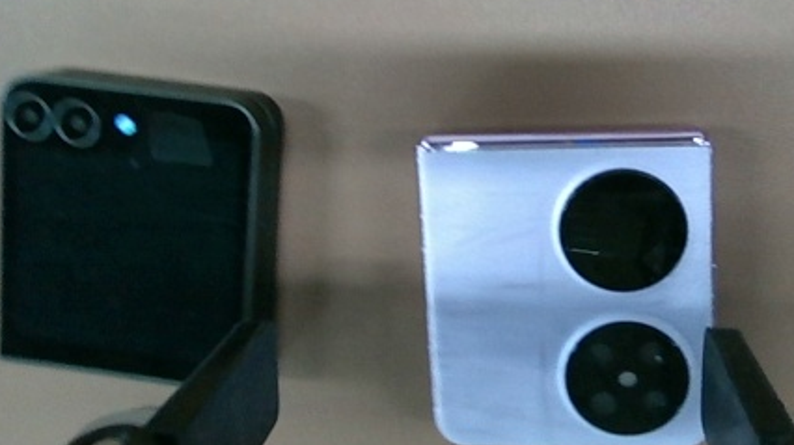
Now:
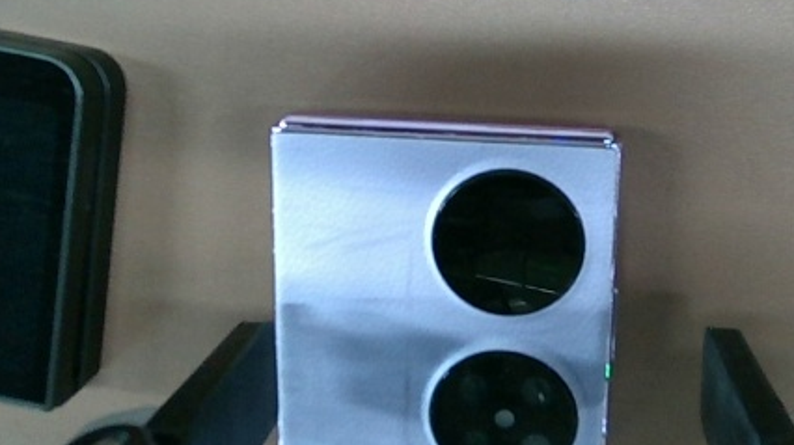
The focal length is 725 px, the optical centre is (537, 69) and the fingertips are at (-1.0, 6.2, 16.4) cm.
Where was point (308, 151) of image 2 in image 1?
[449, 165]
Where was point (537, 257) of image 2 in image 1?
[647, 241]
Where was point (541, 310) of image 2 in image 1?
[653, 285]
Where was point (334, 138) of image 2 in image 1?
[471, 153]
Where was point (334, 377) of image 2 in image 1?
[480, 353]
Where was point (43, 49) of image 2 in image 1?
[221, 95]
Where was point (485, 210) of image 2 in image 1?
[602, 205]
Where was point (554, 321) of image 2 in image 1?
[664, 294]
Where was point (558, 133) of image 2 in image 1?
[657, 135]
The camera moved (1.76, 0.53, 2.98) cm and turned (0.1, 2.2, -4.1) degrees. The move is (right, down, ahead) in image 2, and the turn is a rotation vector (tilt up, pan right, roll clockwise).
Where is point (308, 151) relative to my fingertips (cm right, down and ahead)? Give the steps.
Same point in image 1: (449, 165)
Lens distortion: small
Corrected for the turn = (449, 165) rotated by (-0.1, -2.2, 4.1) degrees = (414, 159)
Parallax in x = 414 − 308 = 106 px
Pixels from centre = 414 − 537 = -123 px
Depth = (focal length × move right − pixels from centre × move ahead) ÷ parallax = (725 × 1.76 − (-123) × 2.98) ÷ 106 = (1276 − (-366.54)) ÷ 106 = 1642.54 ÷ 106 = 15.5 cm
Right of the camera = (x − centre x) × depth ÷ focal length = (308 − 537) × 15.5 ÷ 725 = -4.9 cm
Down from the camera = (y − centre y) × depth ÷ focal length = (151 − 69) × 15.5 ÷ 725 = 1.8 cm
Offset = (right, down, depth) − fingertips = (-4.9, 1.8, 15.5) − (-1.0, 6.2, 16.4) = (-3.9, -4.4, -0.9) cm
Would the fingertips close on that exact spot? no
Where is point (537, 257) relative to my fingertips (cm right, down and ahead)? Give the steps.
Same point in image 1: (647, 241)
Lens distortion: small
Corrected for the turn = (647, 241) rotated by (-0.1, -2.2, 4.1) degrees = (606, 248)
Parallax in x = 606 − 537 = 69 px
Pixels from centre = 606 − 537 = 69 px
Depth = (focal length × move right − pixels from centre × move ahead) ÷ parallax = (725 × 1.76 − 69 × 2.98) ÷ 69 = (1276 − 205.62) ÷ 69 = 1070.38 ÷ 69 = 15.5 cm
Right of the camera = (x − centre x) × depth ÷ focal length = (537 − 537) × 15.5 ÷ 725 = 0.0 cm
Down from the camera = (y − centre y) × depth ÷ focal length = (257 − 69) × 15.5 ÷ 725 = 4.0 cm
Offset = (right, down, depth) − fingertips = (0.0, 4.0, 15.5) − (-1.0, 6.2, 16.4) = (1.0, -2.2, -0.9) cm
Would the fingertips close on that exact spot? no
